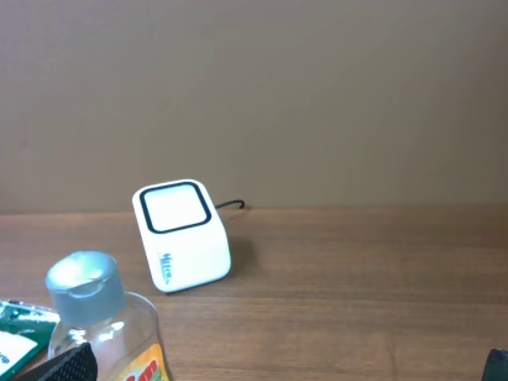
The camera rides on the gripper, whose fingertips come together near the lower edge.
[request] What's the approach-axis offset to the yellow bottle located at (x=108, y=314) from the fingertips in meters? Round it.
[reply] 0.08
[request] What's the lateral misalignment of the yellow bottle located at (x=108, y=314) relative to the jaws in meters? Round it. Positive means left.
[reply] 0.09
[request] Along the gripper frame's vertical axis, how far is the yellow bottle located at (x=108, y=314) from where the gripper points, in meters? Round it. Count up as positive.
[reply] -0.05
